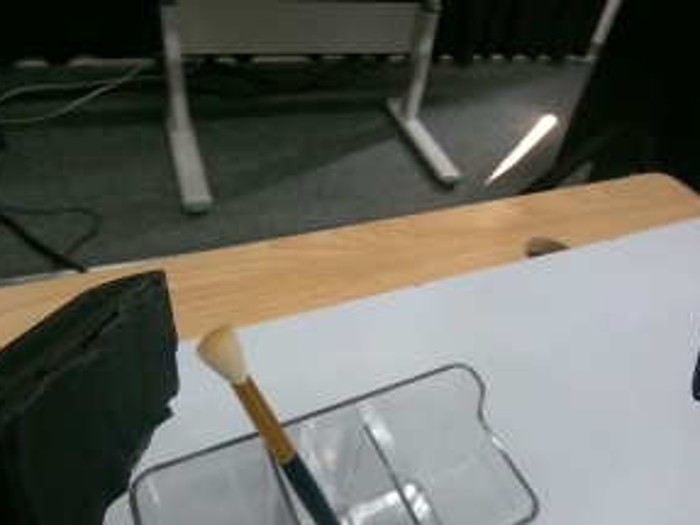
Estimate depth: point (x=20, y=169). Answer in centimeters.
~144.3 centimeters

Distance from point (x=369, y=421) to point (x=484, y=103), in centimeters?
~204.4 centimeters

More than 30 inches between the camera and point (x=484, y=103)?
yes

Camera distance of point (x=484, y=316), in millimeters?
~370 millimeters

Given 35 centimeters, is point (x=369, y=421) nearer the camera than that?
yes

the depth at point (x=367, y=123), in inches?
~72.1 inches

